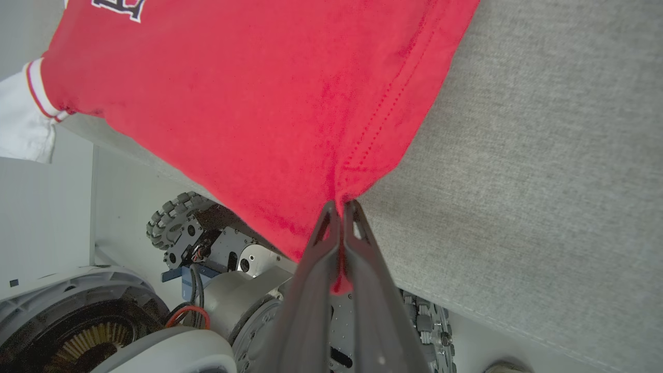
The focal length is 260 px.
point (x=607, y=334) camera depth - 11 cm
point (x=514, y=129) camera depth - 12 cm
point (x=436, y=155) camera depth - 13 cm
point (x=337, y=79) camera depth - 14 cm
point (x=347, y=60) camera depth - 13 cm
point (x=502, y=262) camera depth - 13 cm
